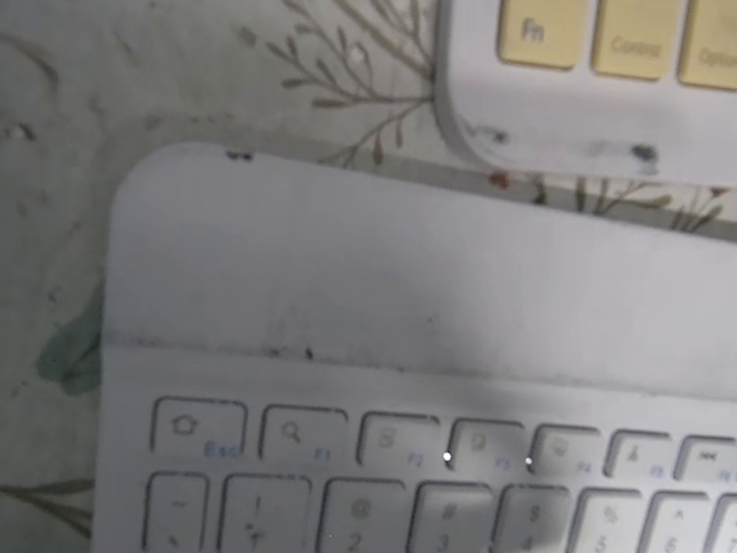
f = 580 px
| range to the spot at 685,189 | 110 mm |
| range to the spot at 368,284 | 93 mm |
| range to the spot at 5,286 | 84 mm |
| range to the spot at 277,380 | 91 mm |
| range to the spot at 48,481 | 90 mm |
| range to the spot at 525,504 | 104 mm |
